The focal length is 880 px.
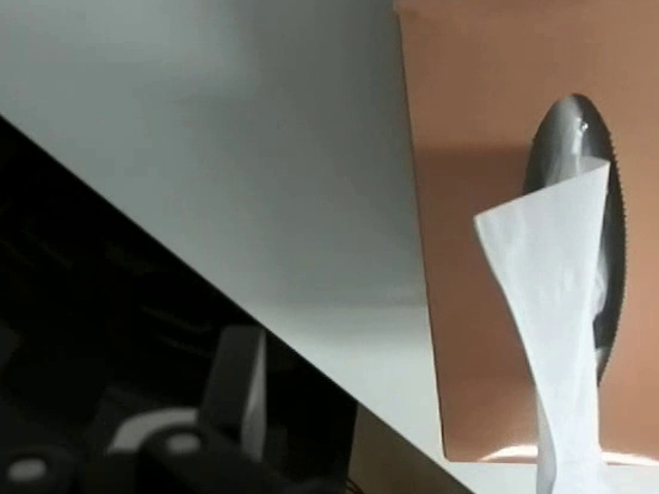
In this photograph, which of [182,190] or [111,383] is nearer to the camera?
[182,190]

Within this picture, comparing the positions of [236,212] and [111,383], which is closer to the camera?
[236,212]

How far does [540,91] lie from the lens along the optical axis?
0.987ft

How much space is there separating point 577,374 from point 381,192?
22.6 centimetres

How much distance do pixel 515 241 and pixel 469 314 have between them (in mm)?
102

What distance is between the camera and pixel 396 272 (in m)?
0.52

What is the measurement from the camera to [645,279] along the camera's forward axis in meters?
0.34

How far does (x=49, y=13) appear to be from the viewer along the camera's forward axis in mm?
457

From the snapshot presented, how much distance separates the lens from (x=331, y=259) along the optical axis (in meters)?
0.52

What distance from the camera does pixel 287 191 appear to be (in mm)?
496

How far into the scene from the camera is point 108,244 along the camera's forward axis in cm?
71.3

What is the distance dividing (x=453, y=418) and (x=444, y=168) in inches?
5.32

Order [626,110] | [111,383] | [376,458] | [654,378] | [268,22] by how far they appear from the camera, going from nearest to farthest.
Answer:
[626,110] < [654,378] < [268,22] < [111,383] < [376,458]

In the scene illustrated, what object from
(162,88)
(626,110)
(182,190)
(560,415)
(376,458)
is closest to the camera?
(560,415)

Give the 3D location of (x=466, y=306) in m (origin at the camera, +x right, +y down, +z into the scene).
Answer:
(0.057, 0.025, 0.363)

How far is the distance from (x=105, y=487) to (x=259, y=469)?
0.067 ft

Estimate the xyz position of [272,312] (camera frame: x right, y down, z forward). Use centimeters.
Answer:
(-3.6, 4.1, 55.1)

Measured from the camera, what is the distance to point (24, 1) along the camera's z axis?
1.496ft

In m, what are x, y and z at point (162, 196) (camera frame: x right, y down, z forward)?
(-0.097, -0.030, 0.513)

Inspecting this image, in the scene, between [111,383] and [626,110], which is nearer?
[626,110]

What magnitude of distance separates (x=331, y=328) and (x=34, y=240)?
0.27 meters

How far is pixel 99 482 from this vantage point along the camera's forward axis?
4.50 inches

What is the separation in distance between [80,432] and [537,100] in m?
0.47
